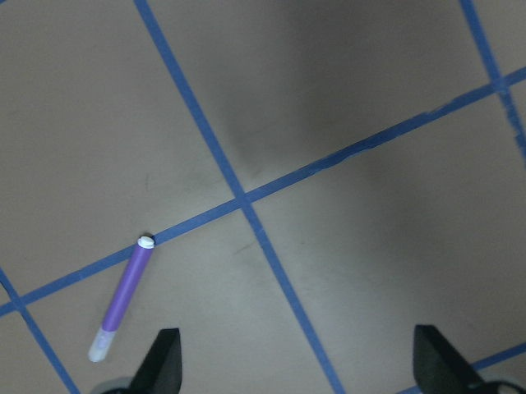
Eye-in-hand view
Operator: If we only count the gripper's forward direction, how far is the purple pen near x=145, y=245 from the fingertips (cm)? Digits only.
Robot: 17.8
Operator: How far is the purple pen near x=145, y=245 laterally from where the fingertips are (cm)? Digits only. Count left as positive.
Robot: 12.0
